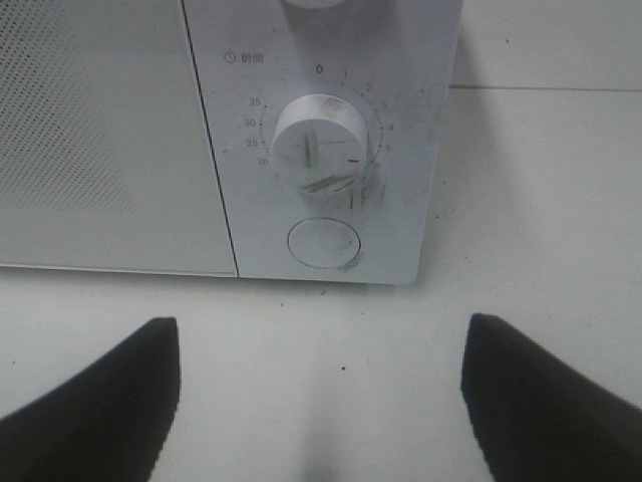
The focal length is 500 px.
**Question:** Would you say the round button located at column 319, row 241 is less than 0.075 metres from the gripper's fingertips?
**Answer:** No

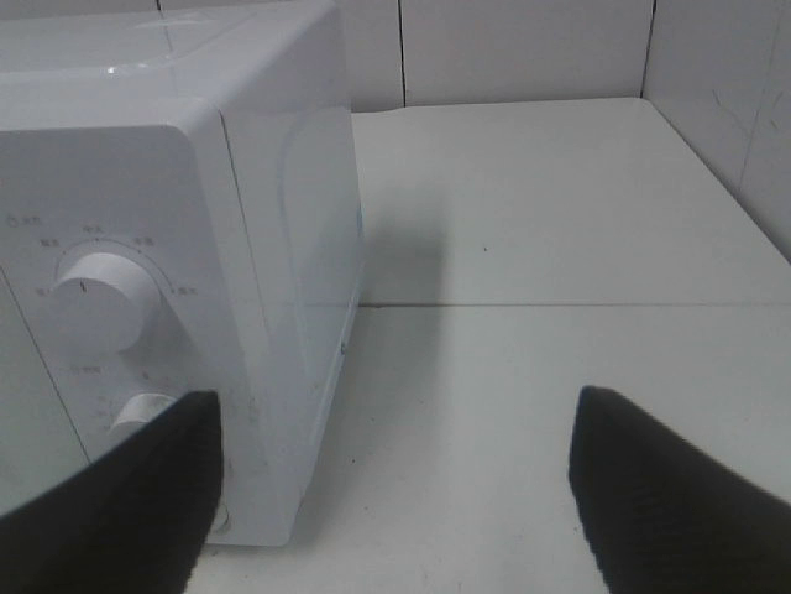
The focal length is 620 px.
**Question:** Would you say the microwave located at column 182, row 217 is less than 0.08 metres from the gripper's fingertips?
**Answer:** No

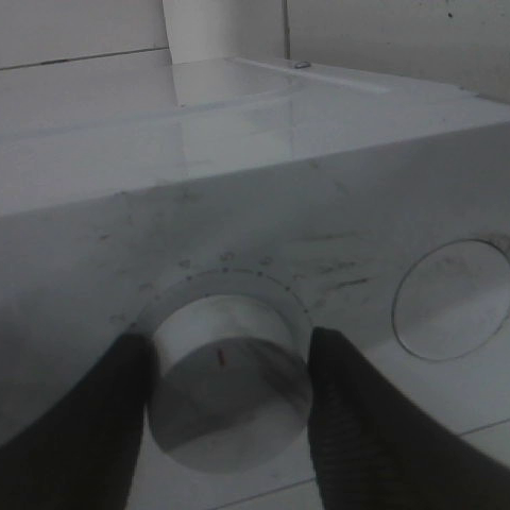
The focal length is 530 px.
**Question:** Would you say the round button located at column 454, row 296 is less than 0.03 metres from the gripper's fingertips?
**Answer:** No

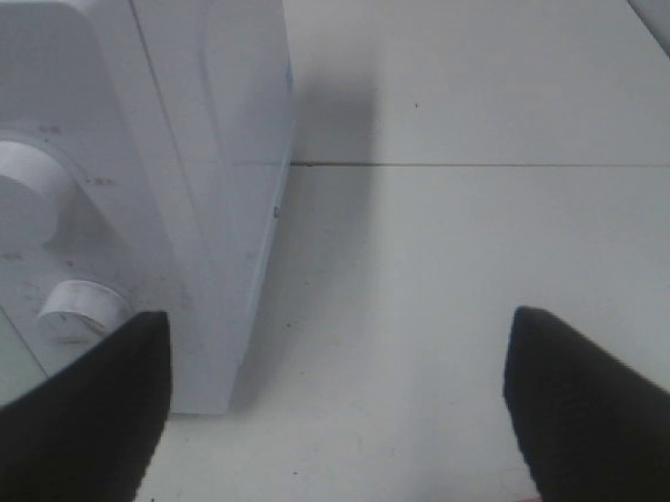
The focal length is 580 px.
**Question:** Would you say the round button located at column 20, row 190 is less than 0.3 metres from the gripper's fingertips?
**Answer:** Yes

